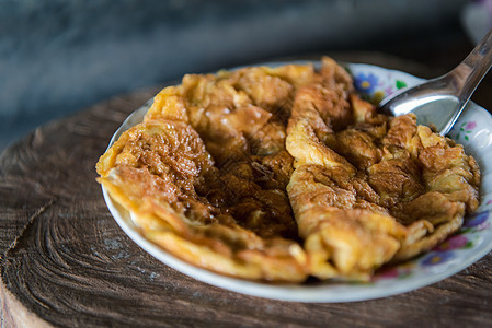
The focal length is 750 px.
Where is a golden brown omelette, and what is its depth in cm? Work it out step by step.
Location: (287, 175)
Endpoints: (100, 159), (478, 195)
Span in pixels = sqrt((478 - 100)^2 + (195 - 159)^2) = 380 px
Real span ≈ 17.5 cm
Distance from the camera = focal length * real span / span in pixels = 750 * 17.5 / 380 = 34.5 cm
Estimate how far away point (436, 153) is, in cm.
36.1
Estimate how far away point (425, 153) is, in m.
0.364
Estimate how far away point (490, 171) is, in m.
0.347
